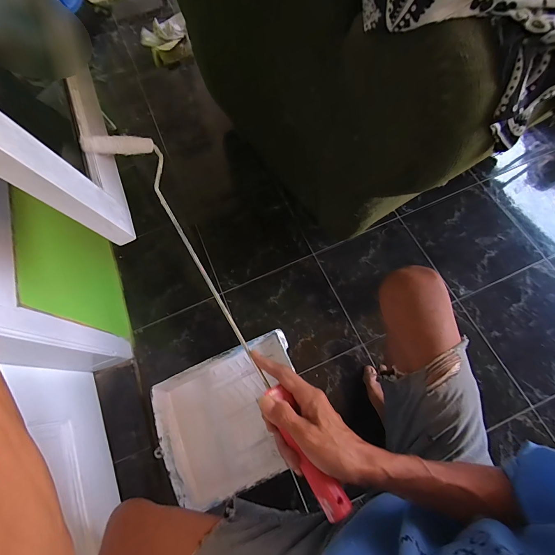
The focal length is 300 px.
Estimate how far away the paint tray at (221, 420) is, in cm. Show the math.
Opposite edges: (155, 425), (292, 365)
True span ≈ 36.9 cm
Span in pixels = √((292 - 155)² + (425 - 365)²) = 150 px
Depth = focal length · true span / span in pixels = 300 · 36.9 / 150 = 73.8 cm
